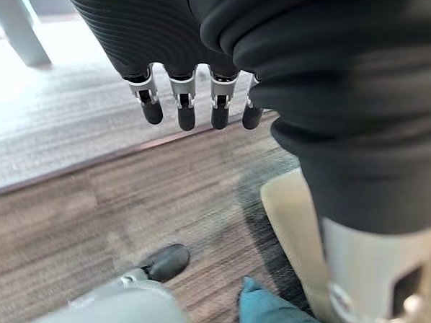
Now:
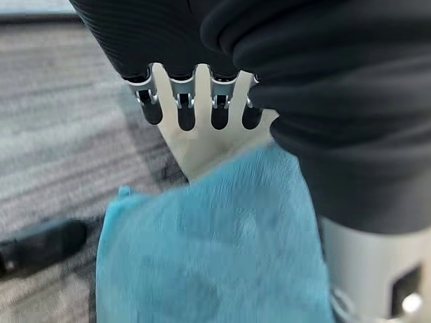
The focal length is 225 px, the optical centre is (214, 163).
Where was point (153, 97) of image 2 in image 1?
on the gripper
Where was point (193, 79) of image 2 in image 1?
on the gripper
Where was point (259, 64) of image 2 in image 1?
on the gripper
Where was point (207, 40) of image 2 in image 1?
on the gripper
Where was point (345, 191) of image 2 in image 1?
on the gripper
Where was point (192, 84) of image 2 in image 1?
on the gripper
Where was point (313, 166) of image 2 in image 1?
on the gripper
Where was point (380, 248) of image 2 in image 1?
on the gripper
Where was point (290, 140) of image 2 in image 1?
on the gripper
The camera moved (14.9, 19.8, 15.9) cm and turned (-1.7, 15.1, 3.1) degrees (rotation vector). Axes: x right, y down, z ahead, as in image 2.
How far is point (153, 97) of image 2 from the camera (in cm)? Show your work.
Match in image 1: it moves with the camera, so can't triangulate
Depth by eye: about 15.8 cm
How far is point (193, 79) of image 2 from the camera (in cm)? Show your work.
Match in image 1: it moves with the camera, so can't triangulate
Depth by eye: about 15.3 cm
